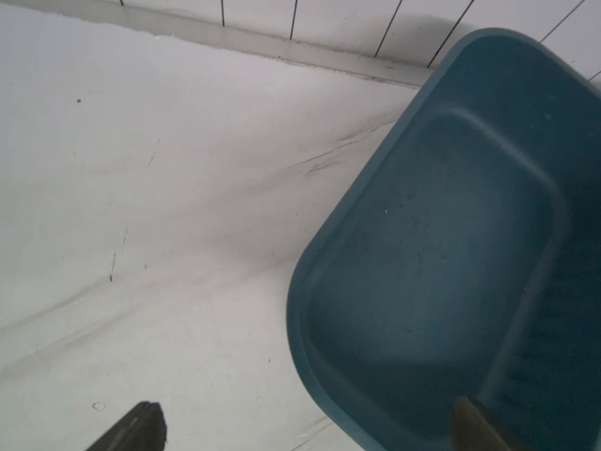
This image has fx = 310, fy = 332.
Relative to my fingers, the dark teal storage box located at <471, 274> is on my right.
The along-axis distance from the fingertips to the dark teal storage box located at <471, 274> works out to thirteen centimetres.
